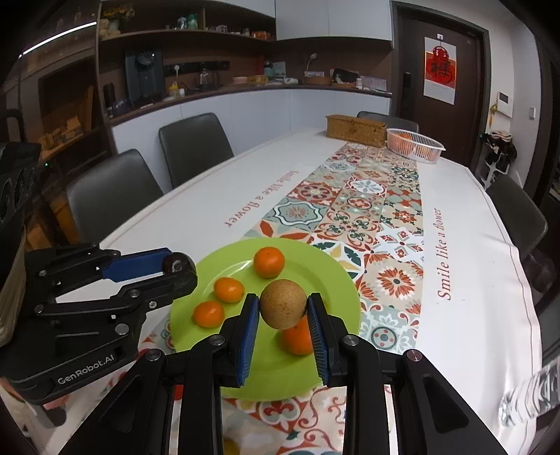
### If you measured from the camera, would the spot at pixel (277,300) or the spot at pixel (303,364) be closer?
The spot at pixel (277,300).

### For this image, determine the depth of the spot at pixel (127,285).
About 10 centimetres.

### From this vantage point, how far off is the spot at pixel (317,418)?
About 15 centimetres.

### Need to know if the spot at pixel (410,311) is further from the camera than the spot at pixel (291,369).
Yes.

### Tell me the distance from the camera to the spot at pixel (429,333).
About 20 centimetres.

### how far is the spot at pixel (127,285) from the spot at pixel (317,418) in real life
About 19 centimetres.

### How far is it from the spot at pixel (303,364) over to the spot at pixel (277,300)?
About 12 centimetres.

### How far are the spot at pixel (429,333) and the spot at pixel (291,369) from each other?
About 17 centimetres.

